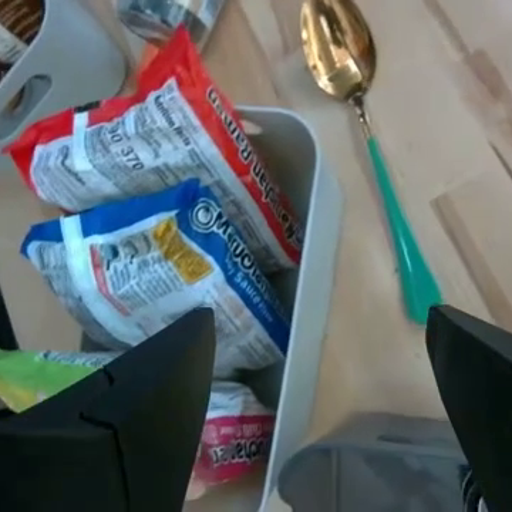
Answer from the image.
how far should the hand go to the side and up or down to be in front of the metal spoon
I need it in mm. A rough figure will do. Use a full sentence.
=> In the wrist camera view, aligning the jaws with the metal spoon takes a move of 18mm right and 72mm up.
What is the fingertip distance to the teal handle? I need it in mm. A rough figure will do. Tell me briefly.
=> Distance from the fingertips to the teal handle: 164mm.
How far should I advance the hand so its fingertips are level with the metal spoon? I need it in mm. A rough figure will do. Use a full sentence.
=> Measured along the approach axis, the fingertips are short of the metal spoon by 194mm.
